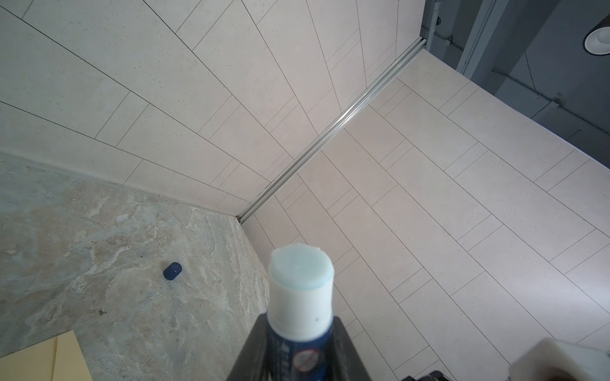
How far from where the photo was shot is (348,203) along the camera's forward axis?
0.789m

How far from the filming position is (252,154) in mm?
724

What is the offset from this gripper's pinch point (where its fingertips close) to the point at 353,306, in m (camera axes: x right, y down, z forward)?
(0.197, 0.276, 0.621)

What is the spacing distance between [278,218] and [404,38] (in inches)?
30.24

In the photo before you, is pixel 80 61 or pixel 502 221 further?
pixel 502 221

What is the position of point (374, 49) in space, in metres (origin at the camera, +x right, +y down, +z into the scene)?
(0.261, -0.471, 0.699)

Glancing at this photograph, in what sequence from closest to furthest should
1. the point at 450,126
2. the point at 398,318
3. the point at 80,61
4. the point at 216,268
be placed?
the point at 80,61, the point at 216,268, the point at 398,318, the point at 450,126

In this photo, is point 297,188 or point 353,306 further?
point 297,188

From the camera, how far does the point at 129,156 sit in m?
0.497

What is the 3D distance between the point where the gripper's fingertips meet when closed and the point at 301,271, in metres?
0.037

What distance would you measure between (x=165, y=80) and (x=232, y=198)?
0.450 m

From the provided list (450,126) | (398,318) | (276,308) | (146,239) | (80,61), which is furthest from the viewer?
(450,126)

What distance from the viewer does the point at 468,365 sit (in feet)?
1.898

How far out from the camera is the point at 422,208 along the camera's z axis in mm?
696

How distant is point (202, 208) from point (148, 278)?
36.1cm

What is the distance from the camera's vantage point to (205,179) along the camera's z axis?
679 mm

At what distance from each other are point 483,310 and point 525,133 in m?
0.505

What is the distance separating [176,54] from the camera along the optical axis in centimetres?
41.6

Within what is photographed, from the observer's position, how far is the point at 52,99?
0.358 meters

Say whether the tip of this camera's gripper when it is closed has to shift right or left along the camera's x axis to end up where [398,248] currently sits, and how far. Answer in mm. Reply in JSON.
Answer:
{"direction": "right", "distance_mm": 343}

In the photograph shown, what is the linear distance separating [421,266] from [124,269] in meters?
0.762

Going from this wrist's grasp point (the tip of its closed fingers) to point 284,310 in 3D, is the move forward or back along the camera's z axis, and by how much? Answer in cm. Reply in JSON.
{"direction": "back", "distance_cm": 2.2}

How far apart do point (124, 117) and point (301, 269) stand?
0.542 metres

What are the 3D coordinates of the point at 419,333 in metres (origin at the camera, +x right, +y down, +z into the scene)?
(0.372, 0.364, 0.633)

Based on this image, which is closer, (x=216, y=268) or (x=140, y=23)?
(x=140, y=23)

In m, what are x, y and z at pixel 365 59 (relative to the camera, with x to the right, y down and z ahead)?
(0.237, -0.448, 0.712)

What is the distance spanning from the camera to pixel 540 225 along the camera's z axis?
58.3 centimetres
